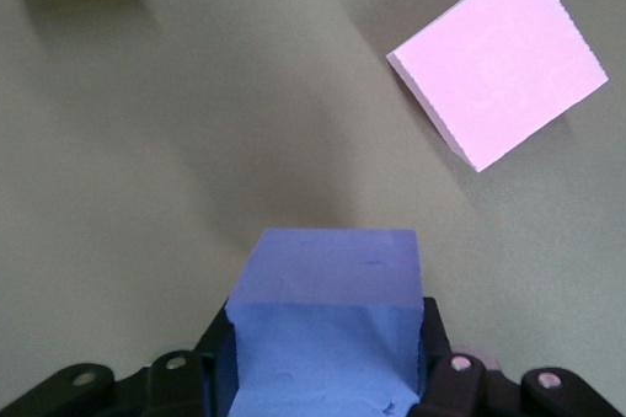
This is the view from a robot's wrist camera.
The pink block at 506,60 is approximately 6.5cm in width.
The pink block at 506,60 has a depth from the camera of 18.5cm.
